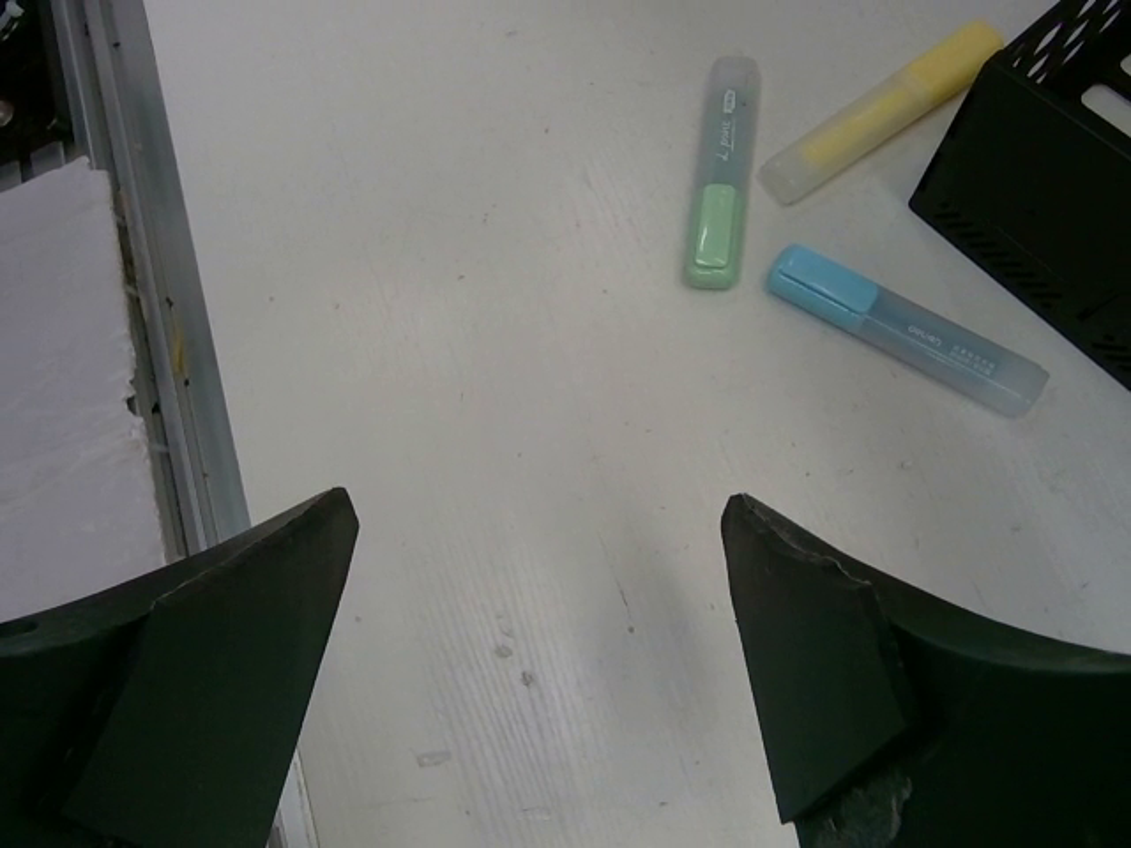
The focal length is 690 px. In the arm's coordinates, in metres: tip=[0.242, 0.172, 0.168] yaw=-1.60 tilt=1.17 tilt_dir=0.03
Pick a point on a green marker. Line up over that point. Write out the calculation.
Green marker: at (732, 92)
Spot straight below the gripper: (603, 572)
Error right in the picture ≈ 0.066 m
Error up in the picture ≈ 0.222 m
Picture right, in the arm's axes = (cos(yaw), sin(yaw)) = (cos(-1.60), sin(-1.60)) = (-0.029, -1.000)
Picture up, in the arm's axes = (-sin(yaw), cos(yaw)) = (1.000, -0.029)
Move = error right × picture right + error up × picture up = 0.066 × (-0.029, -1.000) + 0.222 × (1.000, -0.029) = (0.220, -0.072) m
New position = tip + move = (0.242, 0.172) + (0.220, -0.072) = (0.462, 0.100) m
Distance to move = √(0.220² + (-0.072)²) = 0.231 m
Lined up before the move (within 0.02 m)? 0.231 ≥ 0.02, so no
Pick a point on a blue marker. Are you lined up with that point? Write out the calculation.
Blue marker: at (951, 354)
Spot straight below the gripper: (603, 572)
Error right in the picture ≈ 0.146 m
Error up in the picture ≈ 0.085 m
Picture right, in the arm's axes = (cos(yaw), sin(yaw)) = (cos(-1.60), sin(-1.60)) = (-0.029, -1.000)
Picture up, in the arm's axes = (-sin(yaw), cos(yaw)) = (1.000, -0.029)
Move = error right × picture right + error up × picture up = 0.146 × (-0.029, -1.000) + 0.085 × (1.000, -0.029) = (0.081, -0.148) m
New position = tip + move = (0.242, 0.172) + (0.081, -0.148) = (0.323, 0.024) m
Distance to move = √(0.081² + (-0.148)²) = 0.169 m
Lined up (within 0.02 m)? 0.169 ≥ 0.02, so no
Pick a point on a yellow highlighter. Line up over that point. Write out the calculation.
Yellow highlighter: at (925, 83)
Spot straight below the gripper: (603, 572)
Error right in the picture ≈ 0.149 m
Error up in the picture ≈ 0.212 m
Picture right, in the arm's axes = (cos(yaw), sin(yaw)) = (cos(-1.60), sin(-1.60)) = (-0.029, -1.000)
Picture up, in the arm's axes = (-sin(yaw), cos(yaw)) = (1.000, -0.029)
Move = error right × picture right + error up × picture up = 0.149 × (-0.029, -1.000) + 0.212 × (1.000, -0.029) = (0.208, -0.155) m
New position = tip + move = (0.242, 0.172) + (0.208, -0.155) = (0.450, 0.017) m
Distance to move = √(0.208² + (-0.155)²) = 0.259 m
Lined up before the move (within 0.02 m)? 0.259 ≥ 0.02, so no
